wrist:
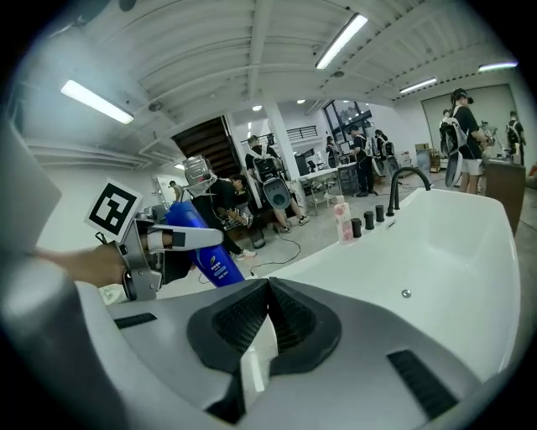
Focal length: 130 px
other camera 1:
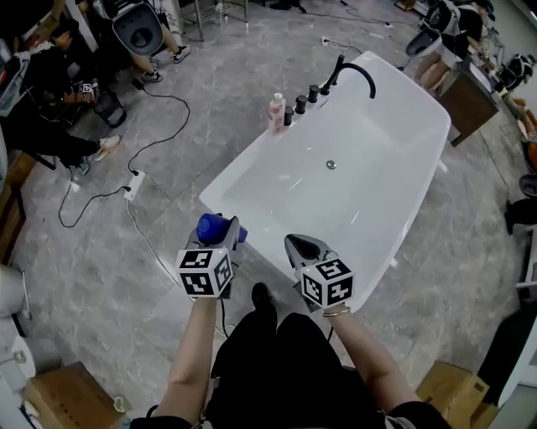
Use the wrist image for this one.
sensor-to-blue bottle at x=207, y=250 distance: 0.6 feet
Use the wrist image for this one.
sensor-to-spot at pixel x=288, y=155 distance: 7.9 feet
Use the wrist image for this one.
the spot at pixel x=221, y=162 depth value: 11.1 feet
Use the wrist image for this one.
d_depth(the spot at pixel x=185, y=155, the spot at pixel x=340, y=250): 7.6 feet
